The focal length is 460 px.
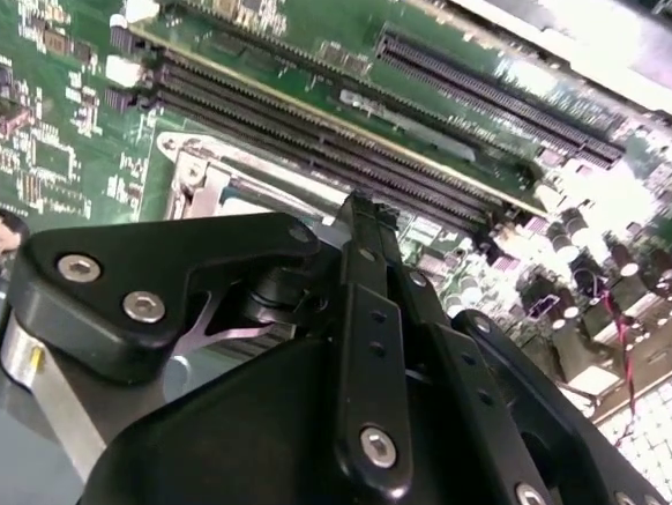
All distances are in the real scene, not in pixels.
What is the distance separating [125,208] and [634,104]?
187mm

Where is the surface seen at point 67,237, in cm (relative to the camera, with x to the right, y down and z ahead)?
(-4.5, -0.3, 7.5)

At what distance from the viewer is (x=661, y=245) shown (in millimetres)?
183

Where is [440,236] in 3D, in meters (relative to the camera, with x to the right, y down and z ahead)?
(0.043, -0.007, 0.191)

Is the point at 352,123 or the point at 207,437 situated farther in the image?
the point at 352,123

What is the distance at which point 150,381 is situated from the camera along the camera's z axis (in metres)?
0.072

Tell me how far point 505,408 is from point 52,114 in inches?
7.34

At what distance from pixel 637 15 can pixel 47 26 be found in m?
0.172

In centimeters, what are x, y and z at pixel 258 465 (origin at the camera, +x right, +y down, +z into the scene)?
(-1.0, 2.8, 6.0)

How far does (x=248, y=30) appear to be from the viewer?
0.482 ft

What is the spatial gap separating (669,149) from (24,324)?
0.632 ft

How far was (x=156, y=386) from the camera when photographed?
73mm

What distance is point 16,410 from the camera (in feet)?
0.259

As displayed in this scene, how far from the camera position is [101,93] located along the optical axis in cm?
16.7

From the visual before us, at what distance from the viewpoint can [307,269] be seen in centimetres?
11.1

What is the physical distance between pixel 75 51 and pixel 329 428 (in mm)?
161

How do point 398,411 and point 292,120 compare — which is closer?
point 398,411

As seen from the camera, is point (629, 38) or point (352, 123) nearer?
point (629, 38)

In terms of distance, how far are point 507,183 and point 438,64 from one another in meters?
0.043

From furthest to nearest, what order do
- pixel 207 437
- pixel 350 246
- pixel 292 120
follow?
pixel 292 120 → pixel 350 246 → pixel 207 437

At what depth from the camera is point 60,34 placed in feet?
0.506

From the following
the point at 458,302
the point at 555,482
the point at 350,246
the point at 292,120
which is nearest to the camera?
the point at 555,482

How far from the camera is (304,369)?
8.0cm
